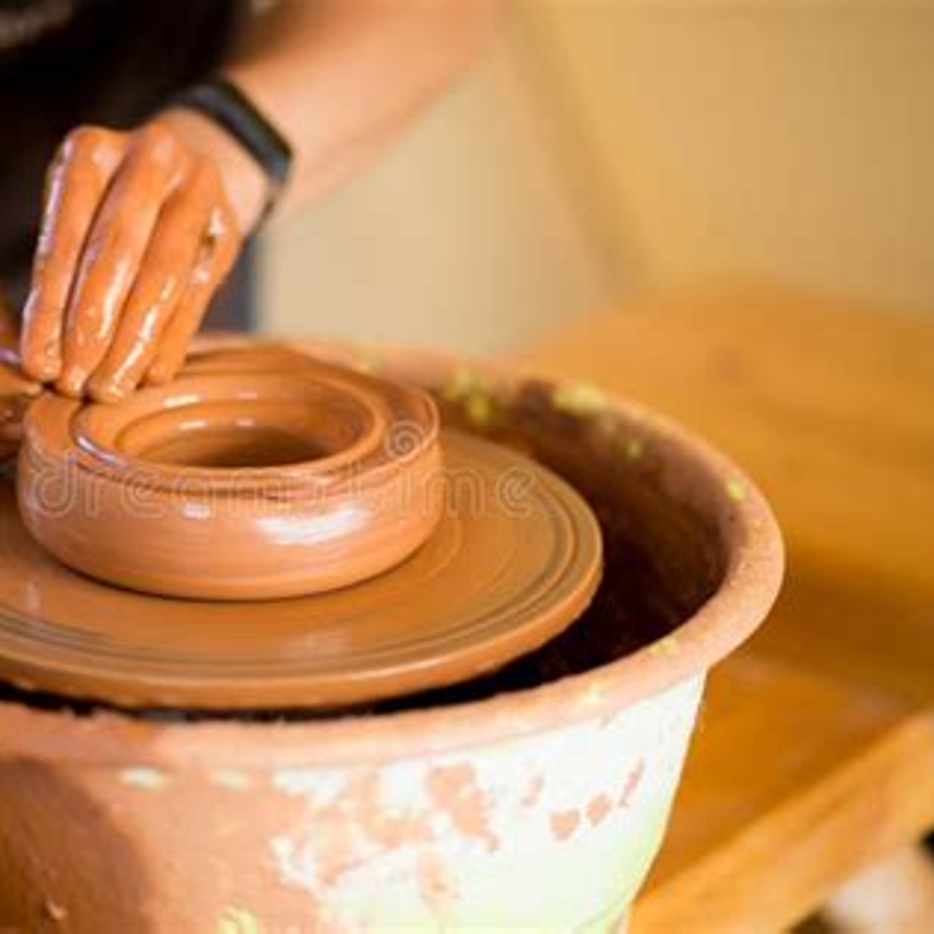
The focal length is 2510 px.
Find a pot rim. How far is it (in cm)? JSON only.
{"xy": [211, 734], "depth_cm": 89.2}
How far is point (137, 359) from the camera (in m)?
1.083
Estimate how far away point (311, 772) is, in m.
0.903
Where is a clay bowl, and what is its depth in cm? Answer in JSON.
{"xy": [234, 480], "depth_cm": 101.1}
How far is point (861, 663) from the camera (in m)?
1.477
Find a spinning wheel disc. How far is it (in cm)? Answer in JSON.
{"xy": [237, 645], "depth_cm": 99.6}
